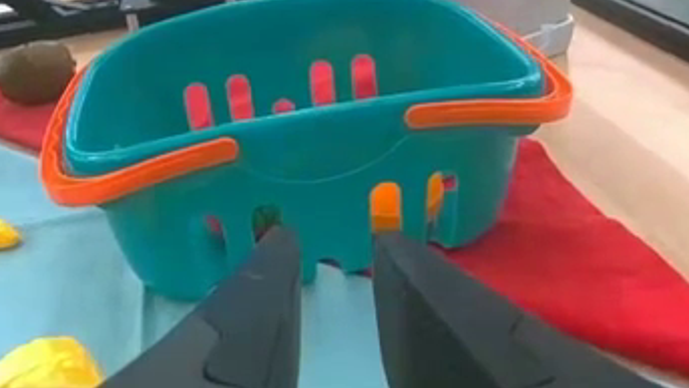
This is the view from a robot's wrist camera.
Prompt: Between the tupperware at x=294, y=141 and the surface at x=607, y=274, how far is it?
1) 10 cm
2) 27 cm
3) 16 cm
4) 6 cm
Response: 3) 16 cm

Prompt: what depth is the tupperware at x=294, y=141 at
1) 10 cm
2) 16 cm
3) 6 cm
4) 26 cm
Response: 4) 26 cm

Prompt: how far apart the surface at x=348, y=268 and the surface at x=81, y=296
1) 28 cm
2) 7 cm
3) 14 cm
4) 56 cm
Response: 3) 14 cm

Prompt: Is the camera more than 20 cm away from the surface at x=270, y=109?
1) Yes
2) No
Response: 1) Yes

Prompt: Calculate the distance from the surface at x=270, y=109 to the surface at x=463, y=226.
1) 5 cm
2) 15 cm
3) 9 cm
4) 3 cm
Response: 2) 15 cm

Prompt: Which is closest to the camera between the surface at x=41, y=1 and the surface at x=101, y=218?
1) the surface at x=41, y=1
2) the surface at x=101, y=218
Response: 2) the surface at x=101, y=218

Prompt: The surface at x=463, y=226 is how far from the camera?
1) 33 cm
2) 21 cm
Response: 1) 33 cm

